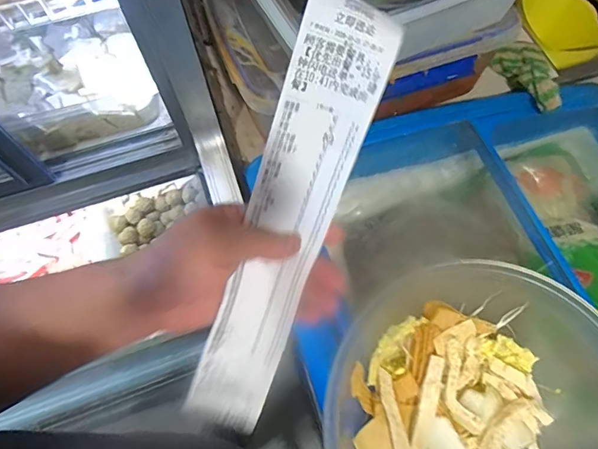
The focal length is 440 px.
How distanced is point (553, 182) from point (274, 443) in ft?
3.396

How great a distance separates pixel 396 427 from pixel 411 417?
21 millimetres

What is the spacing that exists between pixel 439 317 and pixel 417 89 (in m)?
0.350

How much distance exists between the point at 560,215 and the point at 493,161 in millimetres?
164

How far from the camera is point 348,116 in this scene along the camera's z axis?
0.256m

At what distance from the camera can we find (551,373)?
565mm

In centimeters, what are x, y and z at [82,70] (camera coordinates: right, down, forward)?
(-33.2, -23.9, 68.6)

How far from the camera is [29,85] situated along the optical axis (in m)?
0.684

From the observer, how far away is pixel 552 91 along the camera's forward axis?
695 mm

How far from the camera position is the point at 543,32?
0.952 m

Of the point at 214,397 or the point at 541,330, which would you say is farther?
the point at 541,330

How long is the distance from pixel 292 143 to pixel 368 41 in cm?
7.3

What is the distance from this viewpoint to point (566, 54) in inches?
35.02

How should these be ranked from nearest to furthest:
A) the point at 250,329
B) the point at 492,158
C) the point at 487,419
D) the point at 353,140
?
the point at 353,140, the point at 250,329, the point at 487,419, the point at 492,158

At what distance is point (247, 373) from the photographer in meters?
0.328

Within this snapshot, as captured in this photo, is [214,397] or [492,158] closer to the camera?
[214,397]

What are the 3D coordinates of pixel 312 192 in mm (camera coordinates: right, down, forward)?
(9, -21, 280)

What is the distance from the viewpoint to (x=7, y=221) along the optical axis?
706 millimetres

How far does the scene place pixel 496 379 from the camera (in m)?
0.459

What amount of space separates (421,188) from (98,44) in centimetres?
57.4

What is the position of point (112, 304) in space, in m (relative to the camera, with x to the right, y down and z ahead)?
(-0.115, 0.050, 0.280)

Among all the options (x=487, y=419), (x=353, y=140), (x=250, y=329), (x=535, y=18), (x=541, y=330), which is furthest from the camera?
(x=535, y=18)

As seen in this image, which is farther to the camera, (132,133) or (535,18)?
(535,18)
